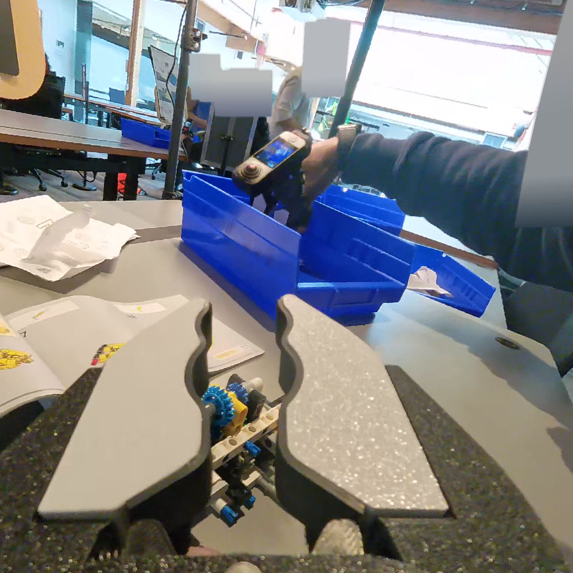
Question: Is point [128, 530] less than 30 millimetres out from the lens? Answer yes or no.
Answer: No.

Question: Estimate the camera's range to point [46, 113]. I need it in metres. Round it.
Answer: Roughly 3.31 metres from the viewpoint.

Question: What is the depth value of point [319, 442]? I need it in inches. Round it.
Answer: Looks like 3 inches.

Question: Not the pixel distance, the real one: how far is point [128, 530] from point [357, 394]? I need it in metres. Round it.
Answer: About 0.05 metres apart.

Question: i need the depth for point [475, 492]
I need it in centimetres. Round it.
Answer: That's 7 centimetres.

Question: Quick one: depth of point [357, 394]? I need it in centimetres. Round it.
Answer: 9 centimetres or so.

